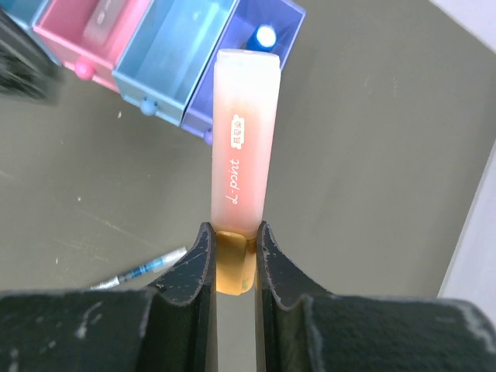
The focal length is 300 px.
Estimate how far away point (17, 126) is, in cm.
32.9
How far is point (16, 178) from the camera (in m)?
0.327
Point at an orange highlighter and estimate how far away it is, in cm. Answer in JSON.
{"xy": [246, 75], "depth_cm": 10.0}
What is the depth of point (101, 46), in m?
0.347
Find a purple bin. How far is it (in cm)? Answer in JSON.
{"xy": [283, 15], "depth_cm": 35.4}
